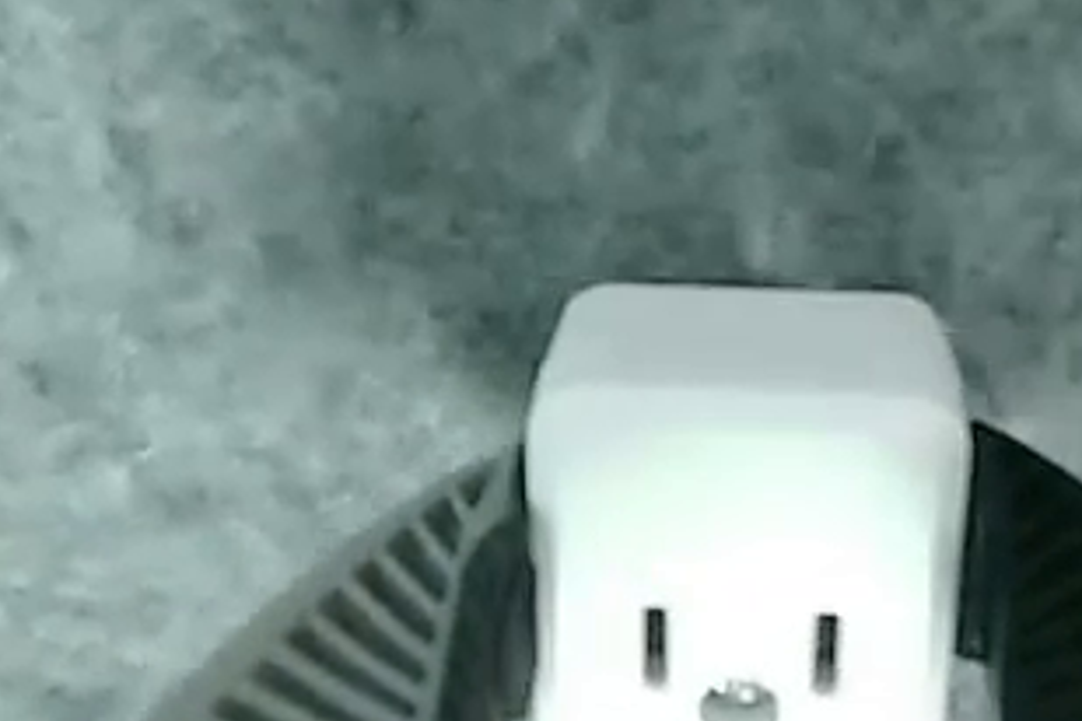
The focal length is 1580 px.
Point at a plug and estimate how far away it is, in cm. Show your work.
Pixel: (744, 456)
Edges: (541, 638), (951, 650)
Span in the image = sqrt((951 - 541)**2 + (650 - 638)**2) = 410 px
Real span ~ 2.9 cm
Depth = focal length * real span / span in the image = 1580 * 2.9 / 410 = 11.2 cm
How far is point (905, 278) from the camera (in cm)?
12.3
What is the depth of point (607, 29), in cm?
11.3
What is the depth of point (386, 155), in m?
0.118
